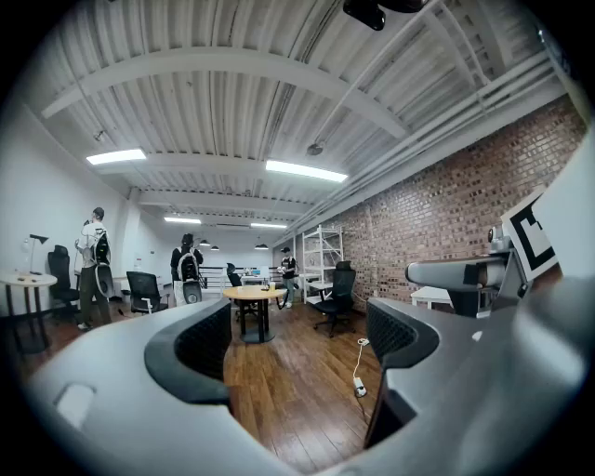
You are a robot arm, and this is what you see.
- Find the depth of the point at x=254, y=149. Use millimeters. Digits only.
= 2016
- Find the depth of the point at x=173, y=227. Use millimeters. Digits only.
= 4765
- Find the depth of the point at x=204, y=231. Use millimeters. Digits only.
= 5257
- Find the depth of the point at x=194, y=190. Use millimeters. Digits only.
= 3056
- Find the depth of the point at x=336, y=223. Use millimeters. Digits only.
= 3510
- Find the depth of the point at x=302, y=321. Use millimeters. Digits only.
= 2429
